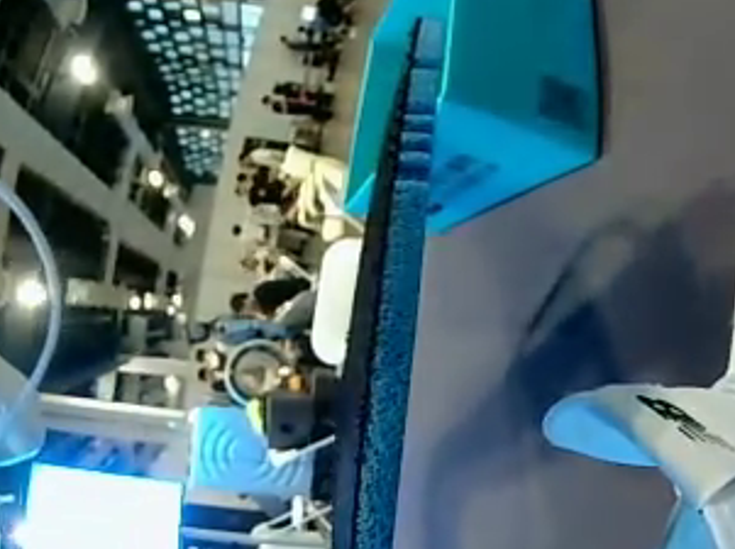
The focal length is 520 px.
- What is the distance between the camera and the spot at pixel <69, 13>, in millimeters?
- The depth is 5344 mm.
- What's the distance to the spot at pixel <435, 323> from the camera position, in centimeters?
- Its depth is about 69 cm.
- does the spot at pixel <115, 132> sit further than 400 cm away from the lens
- yes
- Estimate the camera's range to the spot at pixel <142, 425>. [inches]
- Estimated at 214 in.
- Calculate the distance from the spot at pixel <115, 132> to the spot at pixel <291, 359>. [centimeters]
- Estimated: 558 cm.
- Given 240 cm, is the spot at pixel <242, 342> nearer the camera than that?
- no
